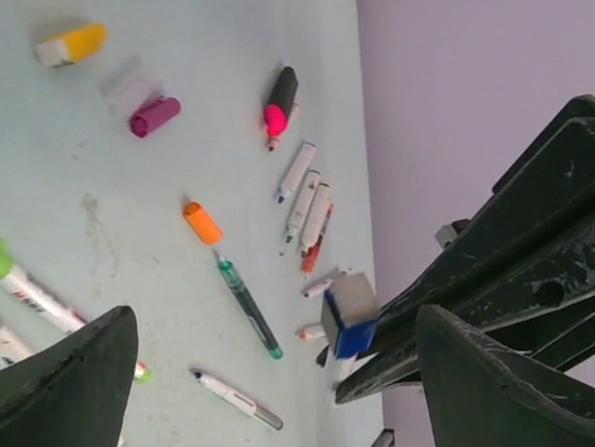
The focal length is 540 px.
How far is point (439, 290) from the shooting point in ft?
0.619

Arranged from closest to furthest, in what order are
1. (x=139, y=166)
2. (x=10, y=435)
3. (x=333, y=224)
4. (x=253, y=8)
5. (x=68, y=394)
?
1. (x=10, y=435)
2. (x=68, y=394)
3. (x=139, y=166)
4. (x=253, y=8)
5. (x=333, y=224)

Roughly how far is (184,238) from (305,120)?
0.892ft

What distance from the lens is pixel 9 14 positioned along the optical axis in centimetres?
21.9

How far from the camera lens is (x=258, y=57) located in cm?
46.1

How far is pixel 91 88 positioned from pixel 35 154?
52mm

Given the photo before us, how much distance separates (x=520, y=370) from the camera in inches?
3.76

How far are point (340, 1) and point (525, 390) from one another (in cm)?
74.2

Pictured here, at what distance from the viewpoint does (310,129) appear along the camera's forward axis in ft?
1.894

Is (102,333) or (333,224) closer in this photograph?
(102,333)

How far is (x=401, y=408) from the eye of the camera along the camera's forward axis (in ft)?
2.748

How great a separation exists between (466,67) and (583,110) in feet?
2.296

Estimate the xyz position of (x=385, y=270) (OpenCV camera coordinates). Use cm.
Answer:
(13.8, 7.4, 85.3)

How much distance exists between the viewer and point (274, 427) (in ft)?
1.367

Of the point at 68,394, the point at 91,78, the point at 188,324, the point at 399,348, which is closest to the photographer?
the point at 68,394

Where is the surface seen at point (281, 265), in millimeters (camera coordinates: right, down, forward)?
(-15, 36, 469)

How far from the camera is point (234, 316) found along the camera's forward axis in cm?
37.9

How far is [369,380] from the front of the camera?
7.34 inches

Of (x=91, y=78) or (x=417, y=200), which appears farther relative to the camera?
(x=417, y=200)

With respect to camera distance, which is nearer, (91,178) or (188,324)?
(91,178)

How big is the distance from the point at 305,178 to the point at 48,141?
33.1cm

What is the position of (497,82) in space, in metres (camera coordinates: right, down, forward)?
(0.295, -0.207, 0.814)

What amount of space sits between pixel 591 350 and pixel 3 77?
25.2 cm
